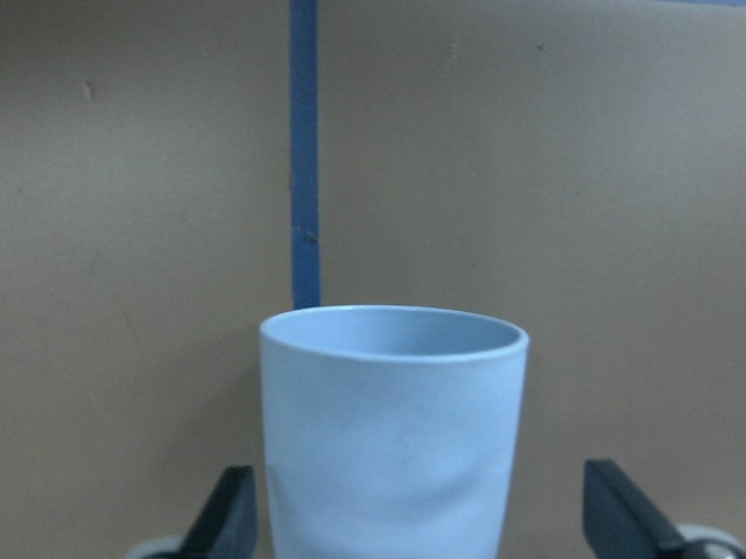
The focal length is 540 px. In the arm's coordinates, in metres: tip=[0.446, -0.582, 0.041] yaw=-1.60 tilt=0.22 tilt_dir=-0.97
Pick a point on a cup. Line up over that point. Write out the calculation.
Cup: pixel (392, 402)
Where the gripper would land: (415, 476)
Gap right in the picture ≈ -0.012 m
Gap up in the picture ≈ 0.029 m
Picture right, in the arm's axes = (cos(yaw), sin(yaw)) = (cos(-1.60), sin(-1.60)) = (-0.029, -1.000)
Picture up, in the arm's axes = (-sin(yaw), cos(yaw)) = (1.000, -0.029)
Move = gap right * picture right + gap up * picture up = -0.012 * (-0.029, -1.000) + 0.029 * (1.000, -0.029) = (0.029, 0.011) m
New position = tip + move = (0.446, -0.582) + (0.029, 0.011) = (0.475, -0.571) m
Length of the move = sqrt(0.029^2 + 0.011^2) = 0.031 m
Lined up already (within 0.02 m)? 0.031 >= 0.02, so no
